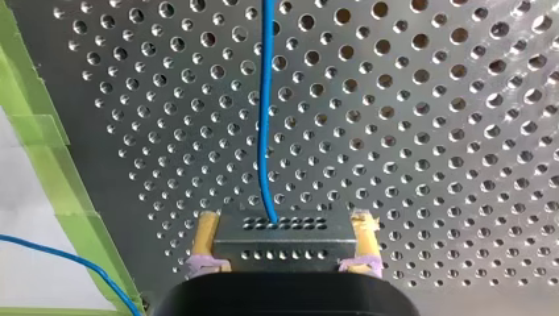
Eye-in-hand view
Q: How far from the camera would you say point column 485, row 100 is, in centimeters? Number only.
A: 23.2
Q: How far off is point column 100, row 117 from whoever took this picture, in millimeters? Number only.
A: 281
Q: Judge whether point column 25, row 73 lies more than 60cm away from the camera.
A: no
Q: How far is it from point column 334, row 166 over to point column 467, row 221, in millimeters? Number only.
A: 103
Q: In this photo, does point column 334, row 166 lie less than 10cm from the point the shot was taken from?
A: no
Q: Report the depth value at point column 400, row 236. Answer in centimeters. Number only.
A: 29.6
